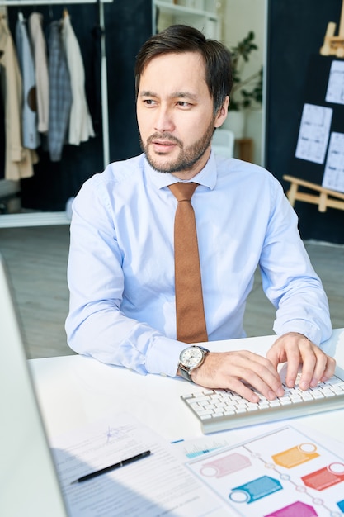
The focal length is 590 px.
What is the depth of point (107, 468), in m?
0.750
